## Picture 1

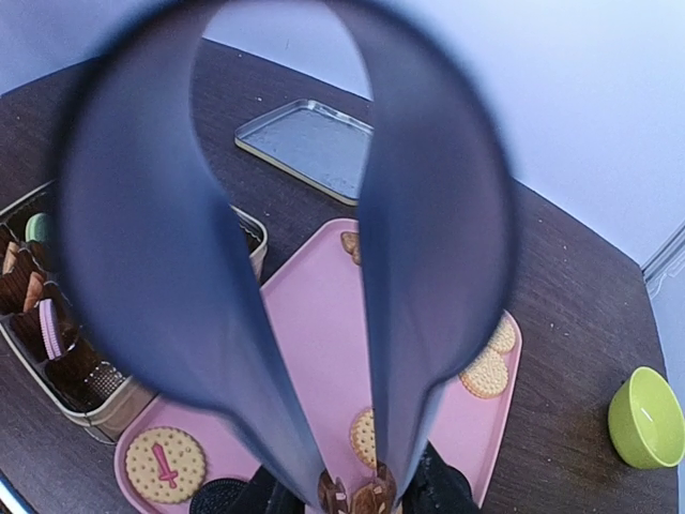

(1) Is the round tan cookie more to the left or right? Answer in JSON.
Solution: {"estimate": "left"}
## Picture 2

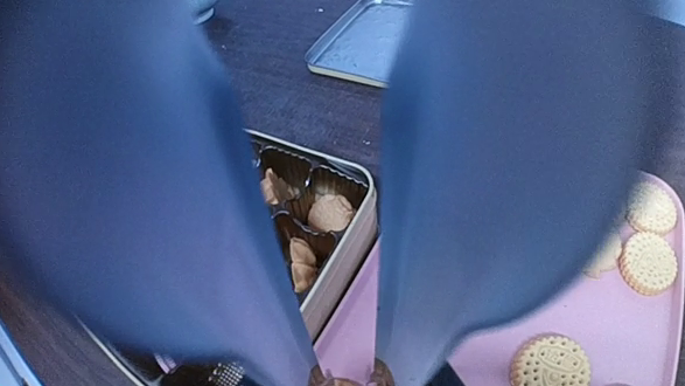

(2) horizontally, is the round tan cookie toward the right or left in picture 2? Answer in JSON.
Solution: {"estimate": "right"}
